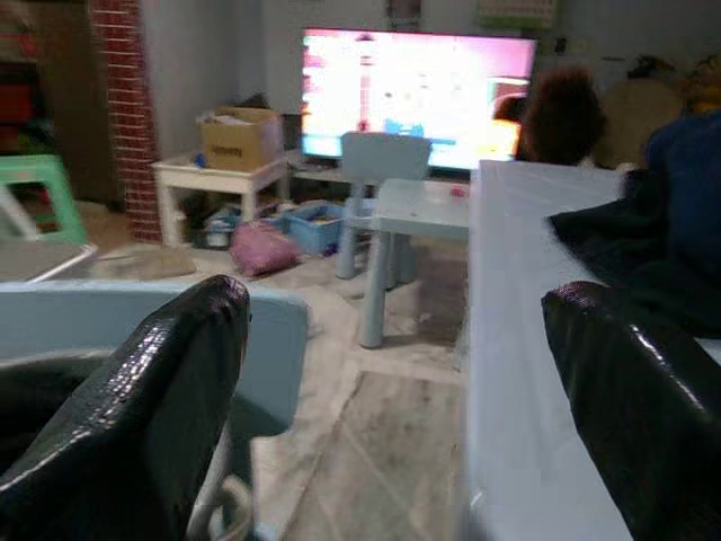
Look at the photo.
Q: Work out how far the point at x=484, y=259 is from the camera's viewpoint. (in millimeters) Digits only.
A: 397
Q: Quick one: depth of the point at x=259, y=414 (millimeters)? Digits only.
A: 547
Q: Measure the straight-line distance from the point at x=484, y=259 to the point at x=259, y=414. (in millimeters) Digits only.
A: 331
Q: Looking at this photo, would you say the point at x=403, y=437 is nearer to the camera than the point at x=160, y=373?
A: No.
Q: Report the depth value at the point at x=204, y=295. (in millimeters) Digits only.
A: 83
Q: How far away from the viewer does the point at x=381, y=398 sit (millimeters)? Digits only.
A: 1293
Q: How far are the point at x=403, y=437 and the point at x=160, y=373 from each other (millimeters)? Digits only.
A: 1192
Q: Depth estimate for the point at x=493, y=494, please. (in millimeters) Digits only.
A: 175
